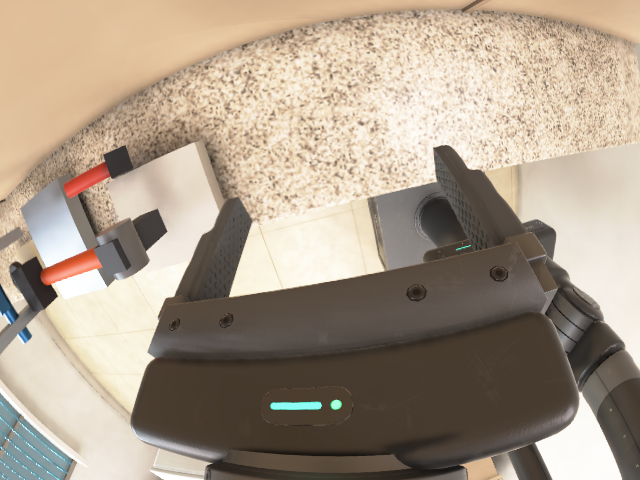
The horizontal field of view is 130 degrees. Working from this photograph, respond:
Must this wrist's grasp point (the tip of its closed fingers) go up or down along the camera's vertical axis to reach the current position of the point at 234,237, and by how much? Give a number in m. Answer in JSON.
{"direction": "down", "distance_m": 0.029}

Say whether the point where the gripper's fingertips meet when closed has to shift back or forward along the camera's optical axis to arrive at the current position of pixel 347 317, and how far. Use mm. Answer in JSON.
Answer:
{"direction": "back", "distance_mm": 89}

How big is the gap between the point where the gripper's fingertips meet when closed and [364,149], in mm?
184

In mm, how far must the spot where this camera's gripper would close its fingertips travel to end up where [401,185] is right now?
206

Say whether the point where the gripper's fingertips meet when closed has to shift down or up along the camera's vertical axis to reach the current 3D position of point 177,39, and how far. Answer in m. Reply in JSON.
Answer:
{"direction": "up", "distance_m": 0.144}

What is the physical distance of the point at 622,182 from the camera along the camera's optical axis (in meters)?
0.555

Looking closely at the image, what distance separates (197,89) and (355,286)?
1.044 feet

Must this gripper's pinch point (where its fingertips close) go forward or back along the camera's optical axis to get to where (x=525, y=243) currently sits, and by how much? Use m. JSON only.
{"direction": "back", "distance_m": 0.080}

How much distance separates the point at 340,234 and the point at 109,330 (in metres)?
1.855

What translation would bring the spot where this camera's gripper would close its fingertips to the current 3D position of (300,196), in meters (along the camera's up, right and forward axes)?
(0.022, -0.032, 0.184)

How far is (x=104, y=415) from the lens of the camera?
1.846 m

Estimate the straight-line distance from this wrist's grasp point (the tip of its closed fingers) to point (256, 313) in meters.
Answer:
0.097

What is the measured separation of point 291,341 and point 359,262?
138.4cm

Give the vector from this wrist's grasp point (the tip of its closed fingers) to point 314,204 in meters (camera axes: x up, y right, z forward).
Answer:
(0.013, -0.015, 0.188)

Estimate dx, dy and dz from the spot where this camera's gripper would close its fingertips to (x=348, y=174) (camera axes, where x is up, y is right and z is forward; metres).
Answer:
(0.047, 0.025, 0.174)

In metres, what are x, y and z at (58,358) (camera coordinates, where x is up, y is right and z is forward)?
(-1.071, -2.364, 1.594)

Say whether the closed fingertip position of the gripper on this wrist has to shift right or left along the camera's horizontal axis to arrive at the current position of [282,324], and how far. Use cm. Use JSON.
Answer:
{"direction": "left", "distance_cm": 1.8}

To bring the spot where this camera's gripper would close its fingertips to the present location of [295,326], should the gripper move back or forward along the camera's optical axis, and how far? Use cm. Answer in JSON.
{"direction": "back", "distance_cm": 8.6}

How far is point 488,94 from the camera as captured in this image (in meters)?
0.281

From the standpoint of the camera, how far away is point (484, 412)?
0.120 feet
